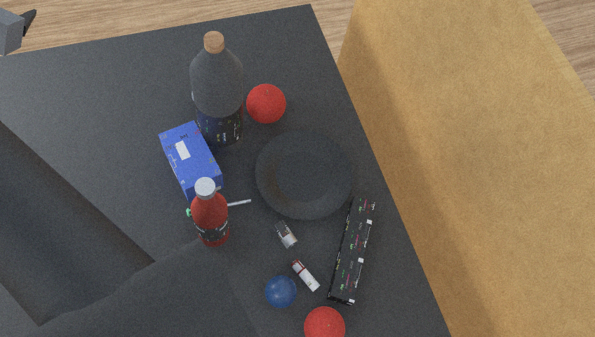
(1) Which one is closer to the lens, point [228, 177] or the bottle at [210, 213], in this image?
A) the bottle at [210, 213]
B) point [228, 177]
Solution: A
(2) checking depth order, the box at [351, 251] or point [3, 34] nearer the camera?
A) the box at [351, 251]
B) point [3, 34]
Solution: B
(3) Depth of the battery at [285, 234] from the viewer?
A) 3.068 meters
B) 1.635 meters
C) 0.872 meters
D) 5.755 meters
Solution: C
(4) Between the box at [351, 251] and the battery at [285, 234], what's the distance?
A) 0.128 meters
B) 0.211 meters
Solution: A
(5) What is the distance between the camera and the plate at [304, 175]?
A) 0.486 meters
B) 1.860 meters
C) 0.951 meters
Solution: C
